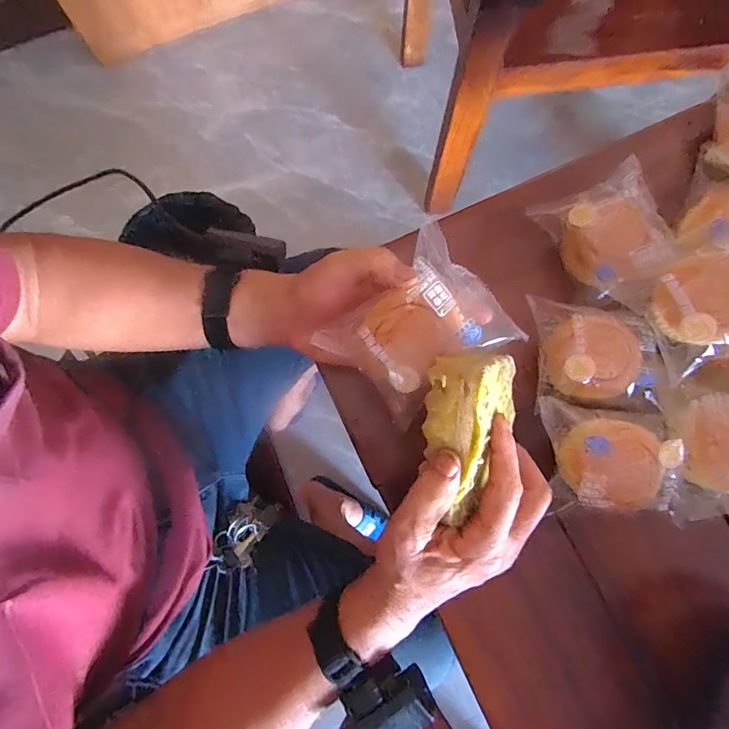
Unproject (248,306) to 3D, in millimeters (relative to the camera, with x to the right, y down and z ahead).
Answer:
(-94, -47, 347)

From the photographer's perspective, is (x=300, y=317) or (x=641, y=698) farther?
(x=641, y=698)

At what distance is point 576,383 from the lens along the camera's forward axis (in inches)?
13.28

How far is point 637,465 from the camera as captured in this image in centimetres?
32.0

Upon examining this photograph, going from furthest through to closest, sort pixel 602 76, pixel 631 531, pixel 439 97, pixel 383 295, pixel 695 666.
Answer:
pixel 439 97
pixel 602 76
pixel 631 531
pixel 695 666
pixel 383 295

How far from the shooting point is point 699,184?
15.29 inches

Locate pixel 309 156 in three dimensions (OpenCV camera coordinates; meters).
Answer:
(-0.157, -0.594, 1.217)

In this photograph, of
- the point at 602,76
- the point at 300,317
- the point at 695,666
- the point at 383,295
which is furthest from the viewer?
the point at 602,76

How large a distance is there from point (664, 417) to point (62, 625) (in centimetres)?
44.6

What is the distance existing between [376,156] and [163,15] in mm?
756

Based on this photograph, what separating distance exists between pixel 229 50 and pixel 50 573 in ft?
4.827

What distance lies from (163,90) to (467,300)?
4.375 feet

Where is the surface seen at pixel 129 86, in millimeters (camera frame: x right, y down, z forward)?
(-673, -794, 1218)

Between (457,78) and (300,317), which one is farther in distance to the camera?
(457,78)

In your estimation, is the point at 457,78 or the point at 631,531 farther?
the point at 457,78

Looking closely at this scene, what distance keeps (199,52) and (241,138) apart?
317 millimetres

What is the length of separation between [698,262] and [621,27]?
2.555 feet

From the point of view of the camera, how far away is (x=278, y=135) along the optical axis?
3.907 feet

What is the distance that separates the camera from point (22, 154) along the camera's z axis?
3.762 ft

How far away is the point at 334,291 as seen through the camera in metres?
0.312

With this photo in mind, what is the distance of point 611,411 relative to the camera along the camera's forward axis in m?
0.343

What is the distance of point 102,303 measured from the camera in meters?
0.346

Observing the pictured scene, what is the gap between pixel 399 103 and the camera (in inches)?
47.58
